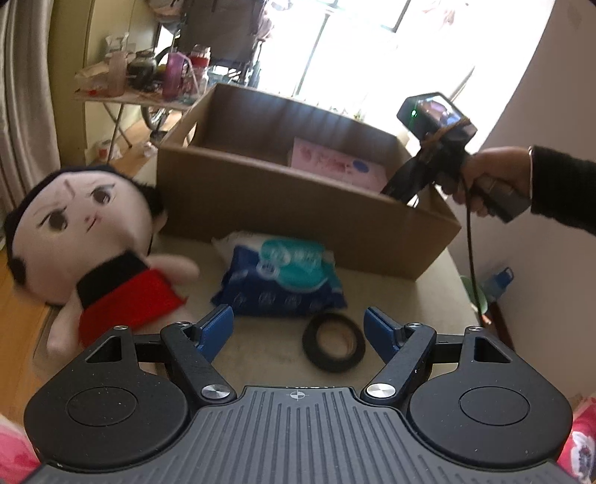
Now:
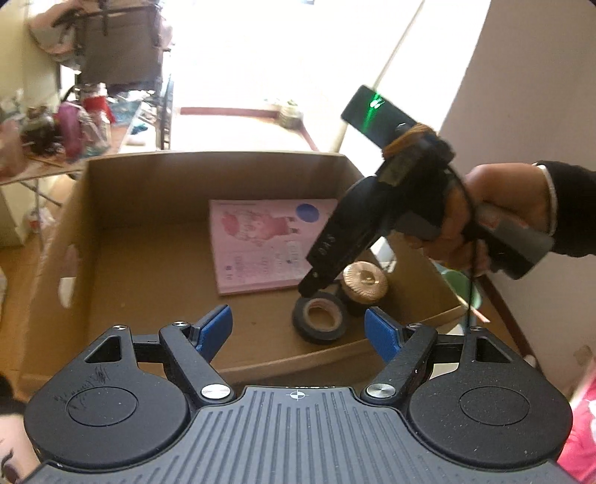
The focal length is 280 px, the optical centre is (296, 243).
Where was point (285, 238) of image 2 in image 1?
[341, 174]
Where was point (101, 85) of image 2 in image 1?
[208, 49]
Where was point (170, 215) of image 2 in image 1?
[261, 141]
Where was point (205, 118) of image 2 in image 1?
hidden
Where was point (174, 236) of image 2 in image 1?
[261, 155]
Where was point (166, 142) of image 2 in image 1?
hidden
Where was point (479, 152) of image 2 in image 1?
hidden
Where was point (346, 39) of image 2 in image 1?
[419, 67]
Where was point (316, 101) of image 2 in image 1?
[382, 119]
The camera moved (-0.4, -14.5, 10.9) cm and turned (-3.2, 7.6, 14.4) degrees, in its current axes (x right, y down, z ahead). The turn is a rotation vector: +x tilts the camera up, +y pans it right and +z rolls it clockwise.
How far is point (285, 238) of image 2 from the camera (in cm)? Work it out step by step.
Match in image 1: (341, 174)
Lens distortion: small
Corrected for the turn = (341, 174) rotated by (3.2, -7.6, -14.4) degrees = (284, 153)
Shift in y = 153 - 238 = -85 px
Pixels from centre = 153 - 243 = -90 px
Depth = (focal length * move down - pixels from centre * move ahead) / shift = (280 * (-14.5) - (-90) * 10.9) / (-85) = (-4060 - (-981)) / (-85) = -3079 / (-85) = 36.2 cm
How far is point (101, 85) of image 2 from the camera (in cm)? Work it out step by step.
Match in image 1: (208, 49)
Lens distortion: too large to triangulate
Depth: about 56.1 cm
